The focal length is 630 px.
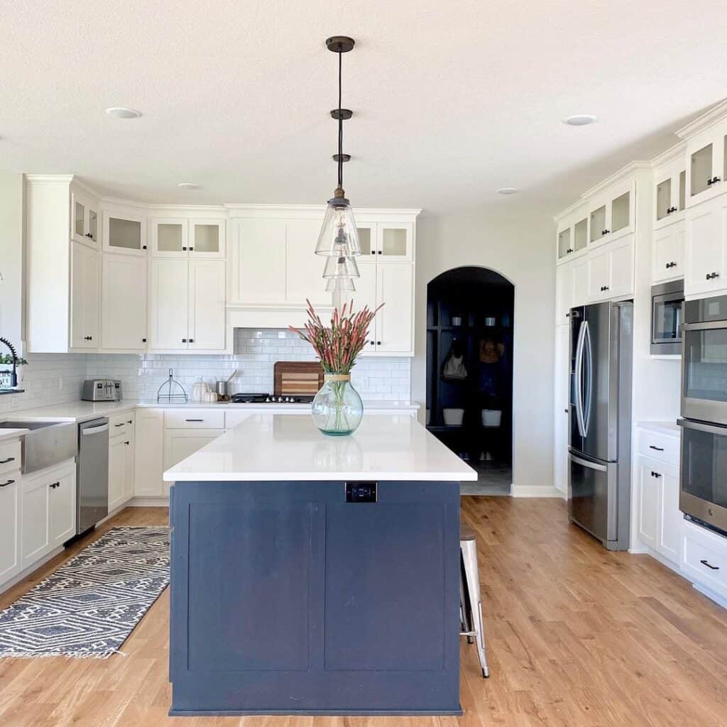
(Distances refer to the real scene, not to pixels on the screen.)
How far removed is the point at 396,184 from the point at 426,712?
3.60m

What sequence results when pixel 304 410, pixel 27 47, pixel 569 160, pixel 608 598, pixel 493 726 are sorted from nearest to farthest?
pixel 493 726, pixel 27 47, pixel 608 598, pixel 569 160, pixel 304 410

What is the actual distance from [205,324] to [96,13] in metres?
3.41

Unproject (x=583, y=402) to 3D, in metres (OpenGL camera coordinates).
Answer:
(1.62, -0.28, -4.66)

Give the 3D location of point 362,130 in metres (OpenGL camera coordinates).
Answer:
(-0.01, 1.34, -3.65)

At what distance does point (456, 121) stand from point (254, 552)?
2513mm

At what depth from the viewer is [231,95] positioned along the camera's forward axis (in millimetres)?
3160

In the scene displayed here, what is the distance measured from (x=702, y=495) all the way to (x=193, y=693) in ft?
8.93

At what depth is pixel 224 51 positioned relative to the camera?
2.70 meters

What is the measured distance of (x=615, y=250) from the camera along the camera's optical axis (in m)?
4.57

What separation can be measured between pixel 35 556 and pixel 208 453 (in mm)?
1860

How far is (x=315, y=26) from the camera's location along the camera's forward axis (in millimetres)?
2494

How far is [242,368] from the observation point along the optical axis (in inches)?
236

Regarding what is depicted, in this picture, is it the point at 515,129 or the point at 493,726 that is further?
the point at 515,129

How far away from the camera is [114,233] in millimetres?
5457

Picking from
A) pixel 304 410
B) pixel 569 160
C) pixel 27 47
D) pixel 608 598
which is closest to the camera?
pixel 27 47

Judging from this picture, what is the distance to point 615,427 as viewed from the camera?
14.1 feet

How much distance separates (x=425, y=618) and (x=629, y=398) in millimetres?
2628

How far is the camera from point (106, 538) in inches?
179

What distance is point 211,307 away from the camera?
223 inches

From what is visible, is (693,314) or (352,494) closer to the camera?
(352,494)

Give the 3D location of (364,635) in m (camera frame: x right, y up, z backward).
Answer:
(0.00, -1.00, -2.32)

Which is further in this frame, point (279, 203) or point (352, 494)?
point (279, 203)
